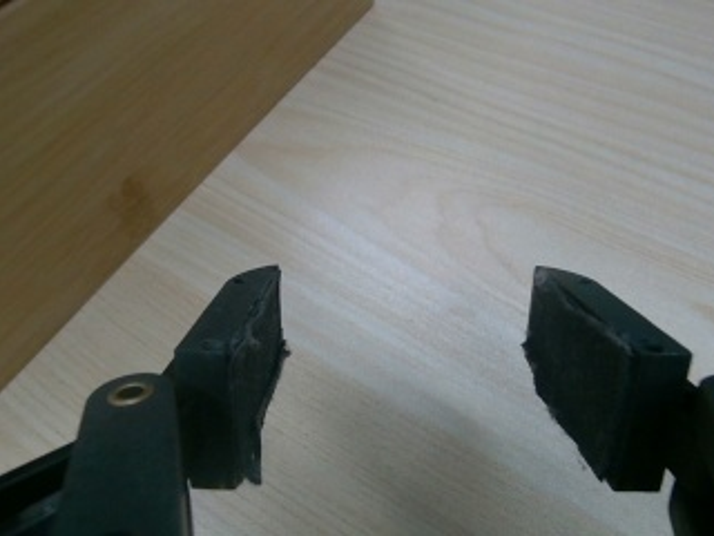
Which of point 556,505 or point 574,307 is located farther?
point 556,505

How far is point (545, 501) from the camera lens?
113 mm

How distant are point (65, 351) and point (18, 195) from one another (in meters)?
0.05

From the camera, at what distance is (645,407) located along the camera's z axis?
68 millimetres

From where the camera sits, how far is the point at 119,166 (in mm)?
131

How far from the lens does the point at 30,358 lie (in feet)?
0.43

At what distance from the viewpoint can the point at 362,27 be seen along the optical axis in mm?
210

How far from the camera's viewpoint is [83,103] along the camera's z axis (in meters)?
0.11

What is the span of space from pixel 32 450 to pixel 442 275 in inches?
4.65

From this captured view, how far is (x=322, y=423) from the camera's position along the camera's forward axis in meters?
0.12

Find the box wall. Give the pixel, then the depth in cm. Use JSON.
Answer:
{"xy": [59, 157], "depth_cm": 11.4}

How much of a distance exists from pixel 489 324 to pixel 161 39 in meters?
0.12

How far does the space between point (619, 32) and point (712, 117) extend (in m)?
0.06

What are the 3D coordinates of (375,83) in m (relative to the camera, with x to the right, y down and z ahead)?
(0.008, -0.073, 0.191)

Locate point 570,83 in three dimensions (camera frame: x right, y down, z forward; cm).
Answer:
(8.4, -7.3, 19.0)

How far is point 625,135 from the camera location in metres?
0.17

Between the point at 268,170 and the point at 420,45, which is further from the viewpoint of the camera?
the point at 420,45

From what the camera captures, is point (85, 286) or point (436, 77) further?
point (436, 77)
